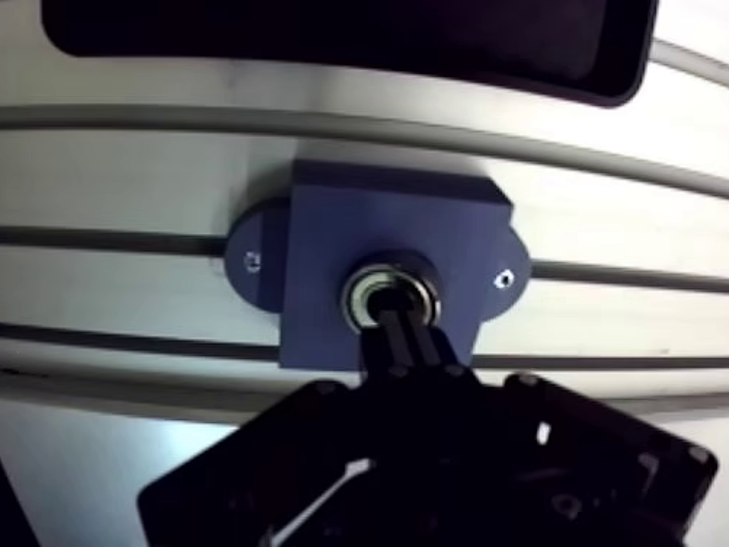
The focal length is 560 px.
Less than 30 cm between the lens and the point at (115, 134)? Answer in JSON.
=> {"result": true}
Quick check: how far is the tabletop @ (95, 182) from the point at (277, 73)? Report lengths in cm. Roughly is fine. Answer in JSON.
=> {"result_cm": 8}
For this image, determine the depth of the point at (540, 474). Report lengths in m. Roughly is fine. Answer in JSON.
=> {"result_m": 0.09}
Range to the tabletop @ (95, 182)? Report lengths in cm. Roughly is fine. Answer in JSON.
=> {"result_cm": 19}
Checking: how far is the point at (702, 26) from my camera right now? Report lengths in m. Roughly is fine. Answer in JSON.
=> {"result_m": 0.18}
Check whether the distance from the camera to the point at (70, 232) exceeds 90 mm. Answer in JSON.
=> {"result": true}
